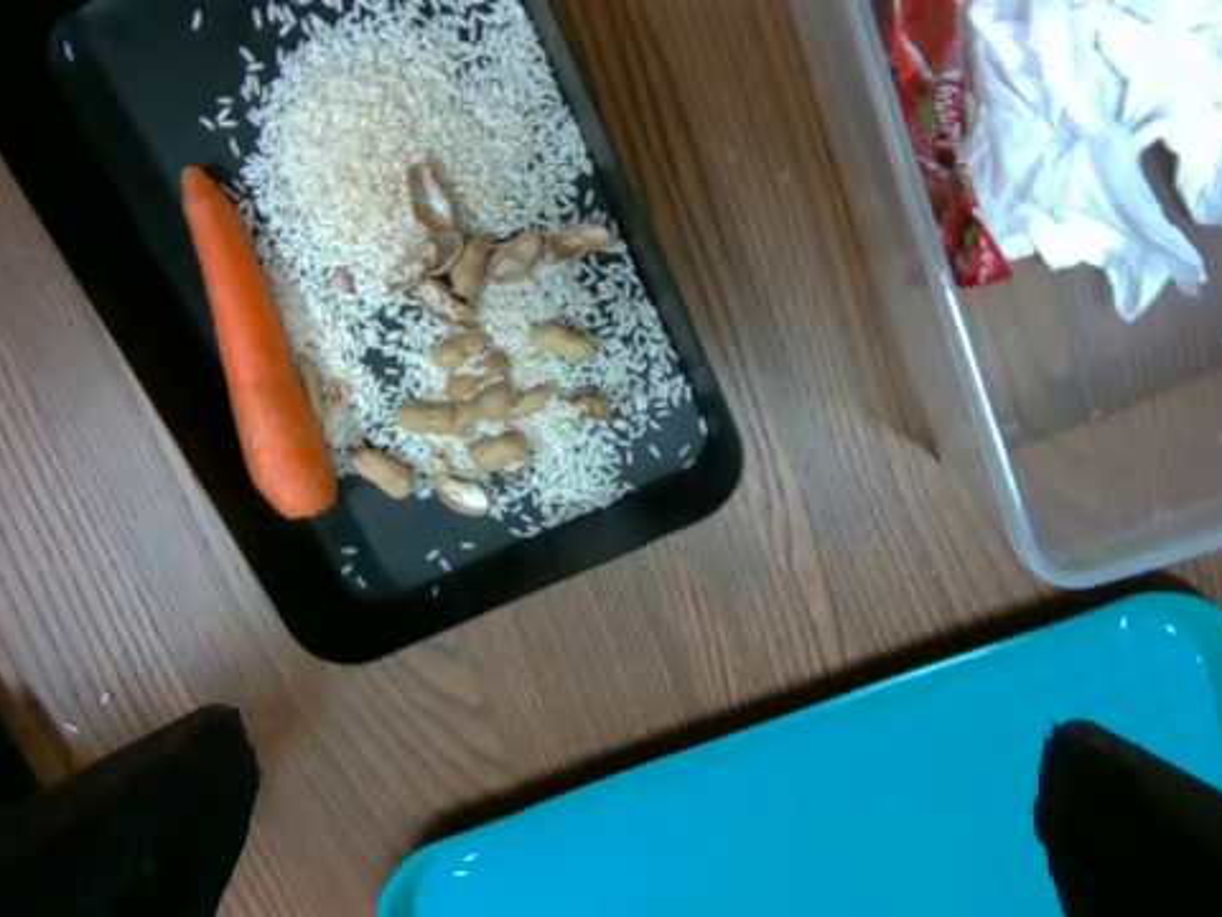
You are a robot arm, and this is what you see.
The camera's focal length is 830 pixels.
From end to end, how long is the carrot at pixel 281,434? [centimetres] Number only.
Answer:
14
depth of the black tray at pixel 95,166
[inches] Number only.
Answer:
12
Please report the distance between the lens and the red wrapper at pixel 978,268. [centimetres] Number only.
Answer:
27
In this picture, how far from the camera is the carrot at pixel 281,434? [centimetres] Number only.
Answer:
31
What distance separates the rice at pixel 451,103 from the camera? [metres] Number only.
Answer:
0.30
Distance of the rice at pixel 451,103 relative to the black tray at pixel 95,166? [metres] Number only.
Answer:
0.13
